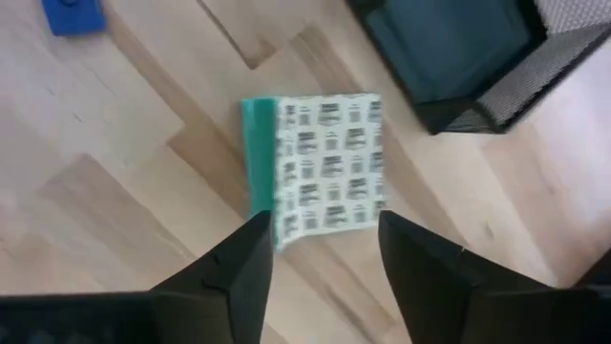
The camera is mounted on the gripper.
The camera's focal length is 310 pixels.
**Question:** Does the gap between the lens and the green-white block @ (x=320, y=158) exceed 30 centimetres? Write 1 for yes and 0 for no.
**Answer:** 0

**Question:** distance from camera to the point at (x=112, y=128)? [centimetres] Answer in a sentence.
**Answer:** Looking through the camera, the point at (x=112, y=128) is about 15.5 centimetres away.

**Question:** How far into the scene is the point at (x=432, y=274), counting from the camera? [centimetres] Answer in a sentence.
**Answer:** In this image, the depth of the point at (x=432, y=274) is roughly 7.3 centimetres.

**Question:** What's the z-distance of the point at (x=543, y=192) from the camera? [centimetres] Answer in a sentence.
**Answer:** The depth of the point at (x=543, y=192) is 22.3 centimetres.

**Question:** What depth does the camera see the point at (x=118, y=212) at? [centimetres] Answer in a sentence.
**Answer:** The estimated depth of the point at (x=118, y=212) from the camera is 16.2 centimetres.

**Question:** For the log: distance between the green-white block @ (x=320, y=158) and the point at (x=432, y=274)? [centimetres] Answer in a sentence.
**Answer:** distance from the green-white block @ (x=320, y=158) to the point at (x=432, y=274) is roughly 11.4 centimetres

